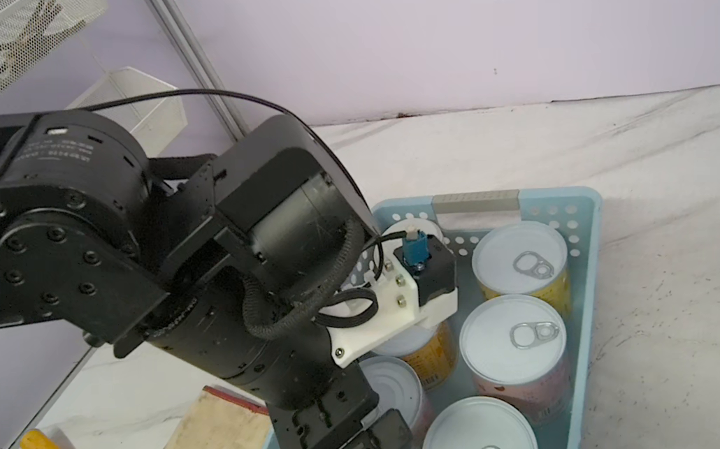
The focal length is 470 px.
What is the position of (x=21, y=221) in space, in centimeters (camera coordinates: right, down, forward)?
(-11.7, 0.0, 16.1)

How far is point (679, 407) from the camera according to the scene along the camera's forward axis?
326mm

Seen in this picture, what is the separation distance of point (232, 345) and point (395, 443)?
0.365 feet

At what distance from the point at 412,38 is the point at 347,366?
19.67 inches

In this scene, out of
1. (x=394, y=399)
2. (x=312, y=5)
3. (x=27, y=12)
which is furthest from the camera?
(x=312, y=5)

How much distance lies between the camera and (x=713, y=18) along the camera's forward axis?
0.494 m

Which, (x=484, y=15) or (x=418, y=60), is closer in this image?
(x=484, y=15)

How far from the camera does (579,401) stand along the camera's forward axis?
0.273m

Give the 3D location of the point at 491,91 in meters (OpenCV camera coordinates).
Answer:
(0.174, -0.162, 0.655)

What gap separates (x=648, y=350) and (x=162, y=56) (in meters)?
0.832

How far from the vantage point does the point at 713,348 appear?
34.6 centimetres

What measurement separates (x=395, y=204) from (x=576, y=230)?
0.166 meters

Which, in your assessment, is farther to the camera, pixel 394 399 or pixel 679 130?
pixel 679 130

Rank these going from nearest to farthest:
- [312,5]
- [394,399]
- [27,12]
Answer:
[394,399], [27,12], [312,5]

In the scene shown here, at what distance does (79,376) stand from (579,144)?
706 mm

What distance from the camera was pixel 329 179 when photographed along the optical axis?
202 mm

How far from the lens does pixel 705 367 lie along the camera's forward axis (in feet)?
1.110

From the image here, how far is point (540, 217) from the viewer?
41.5 cm

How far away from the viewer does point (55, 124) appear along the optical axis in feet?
0.650

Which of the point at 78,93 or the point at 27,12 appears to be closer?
the point at 27,12

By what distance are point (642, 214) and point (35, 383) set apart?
2.710 feet

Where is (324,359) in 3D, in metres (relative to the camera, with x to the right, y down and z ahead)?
(-0.021, 0.075, 0.272)

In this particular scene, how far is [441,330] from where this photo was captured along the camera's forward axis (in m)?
0.384
